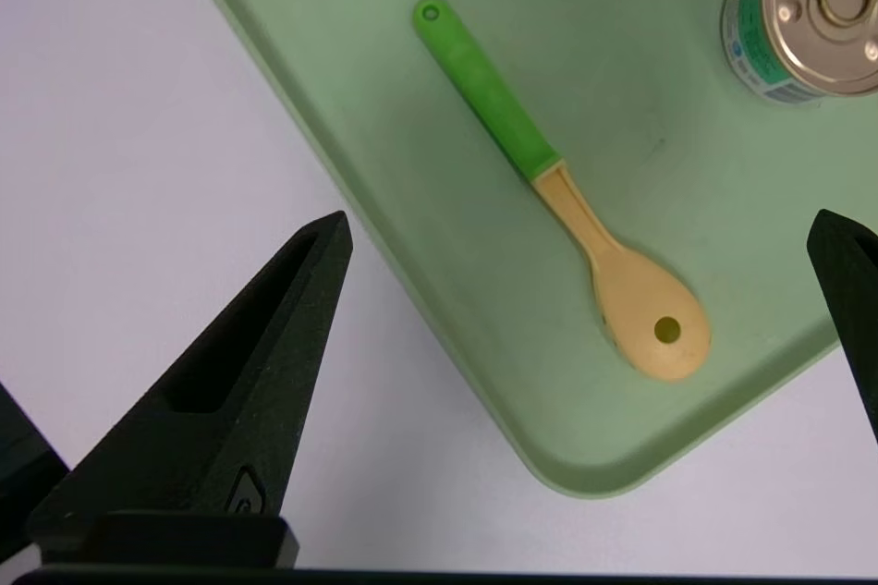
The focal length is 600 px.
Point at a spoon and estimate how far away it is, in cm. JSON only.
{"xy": [567, 197], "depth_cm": 22.5}
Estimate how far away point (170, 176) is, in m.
0.218
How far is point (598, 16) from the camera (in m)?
0.233
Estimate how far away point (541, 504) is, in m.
0.245
